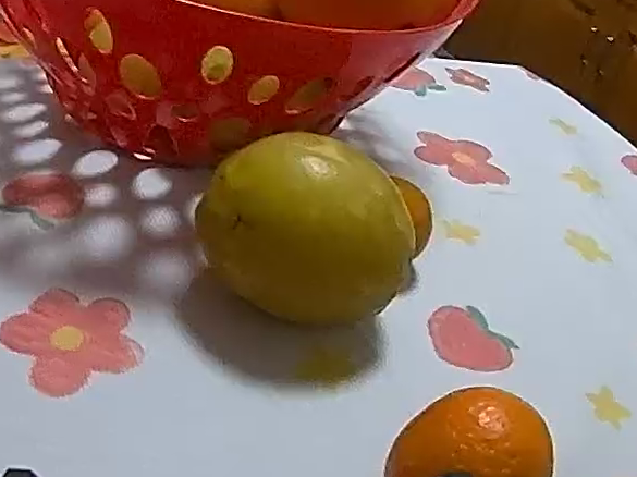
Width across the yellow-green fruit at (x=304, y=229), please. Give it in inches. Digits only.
3

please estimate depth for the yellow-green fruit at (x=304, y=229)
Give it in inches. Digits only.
8

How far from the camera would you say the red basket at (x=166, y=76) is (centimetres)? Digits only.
22

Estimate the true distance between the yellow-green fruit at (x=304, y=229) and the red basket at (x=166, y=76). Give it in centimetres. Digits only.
8

